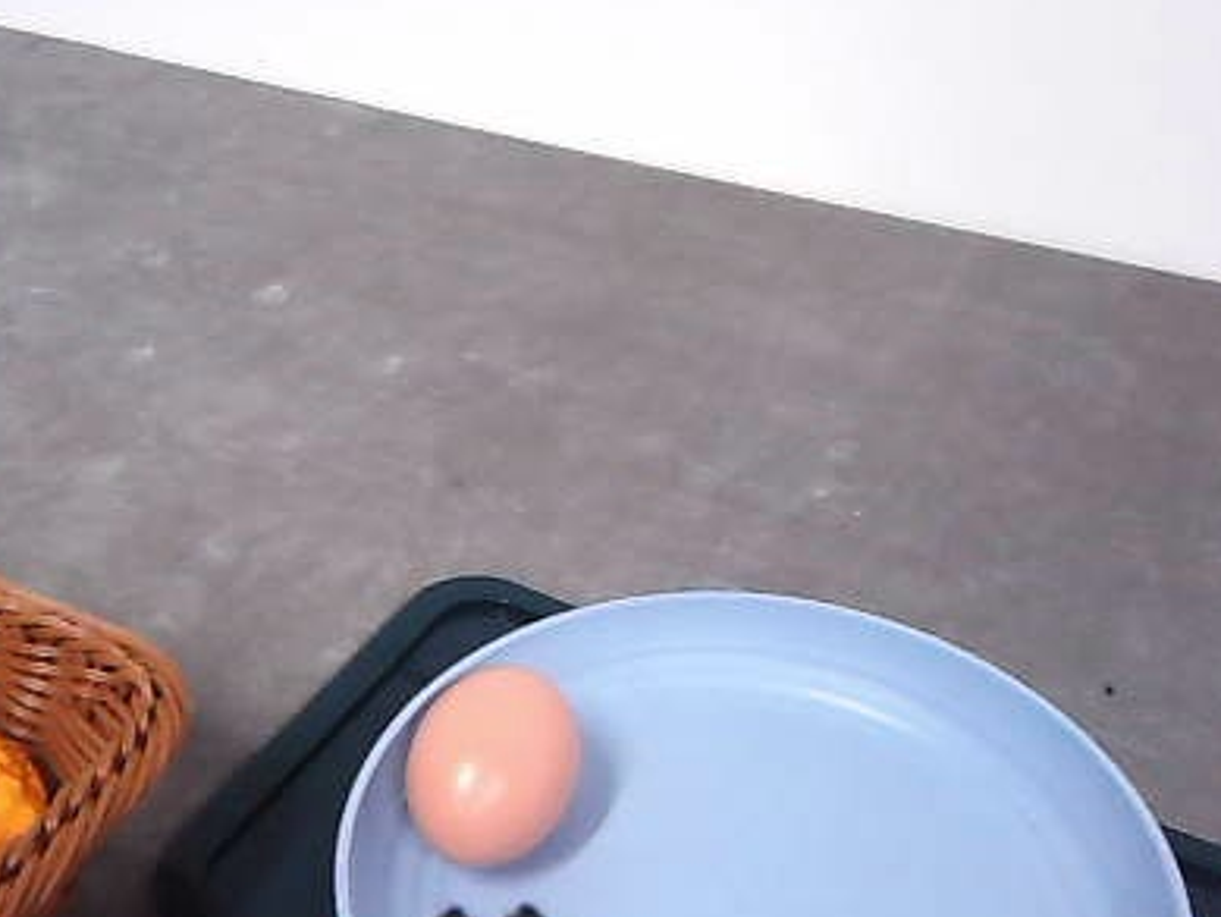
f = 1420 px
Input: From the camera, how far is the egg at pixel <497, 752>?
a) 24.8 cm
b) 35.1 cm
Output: b)
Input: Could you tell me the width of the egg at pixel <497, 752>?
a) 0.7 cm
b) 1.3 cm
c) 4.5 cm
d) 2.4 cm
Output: c)
